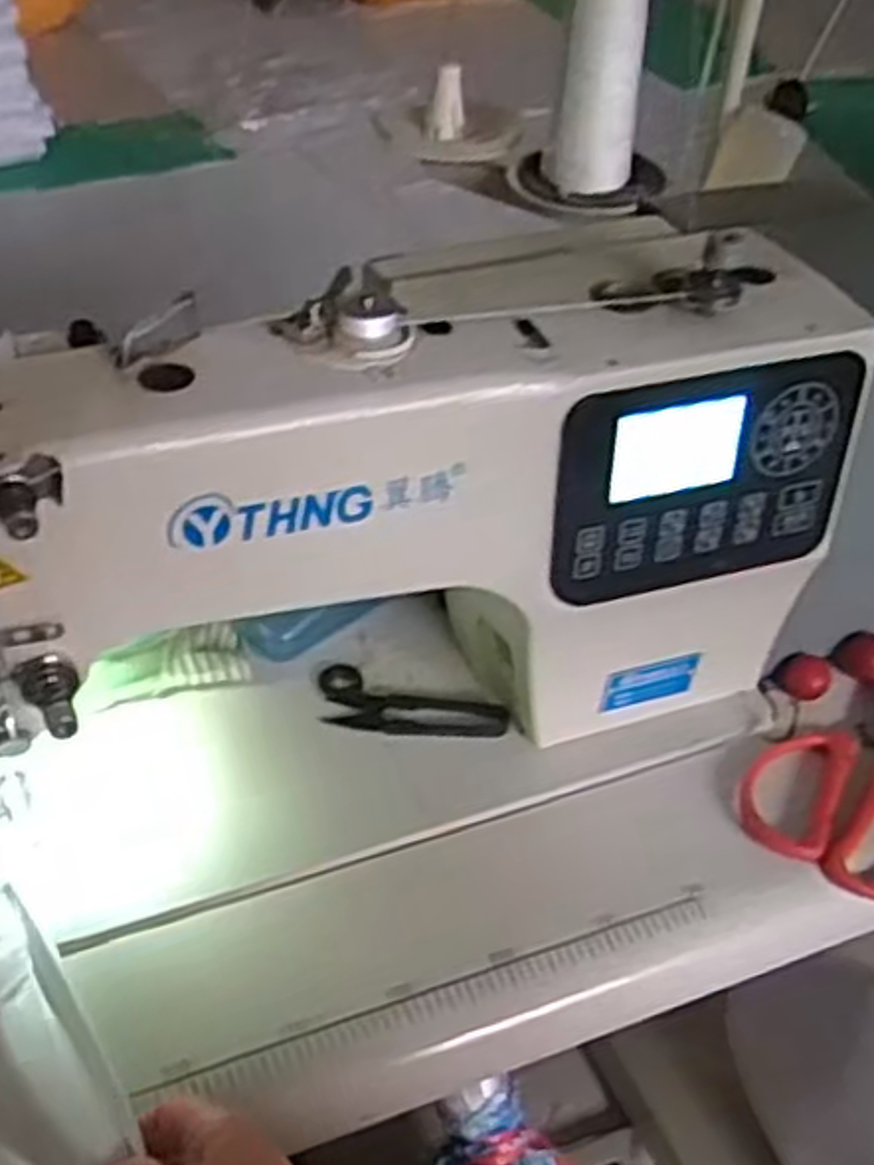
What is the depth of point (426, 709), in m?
0.65
